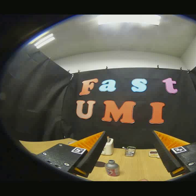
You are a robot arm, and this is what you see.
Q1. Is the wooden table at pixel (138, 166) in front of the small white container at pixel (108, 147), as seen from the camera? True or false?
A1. True

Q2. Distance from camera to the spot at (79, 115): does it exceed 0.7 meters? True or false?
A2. True

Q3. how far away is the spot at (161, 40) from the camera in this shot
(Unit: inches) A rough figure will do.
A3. Close to 50 inches.

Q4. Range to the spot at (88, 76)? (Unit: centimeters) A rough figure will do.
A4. Roughly 138 centimeters from the viewpoint.

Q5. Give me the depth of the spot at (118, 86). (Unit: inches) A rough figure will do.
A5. It's 43 inches away.

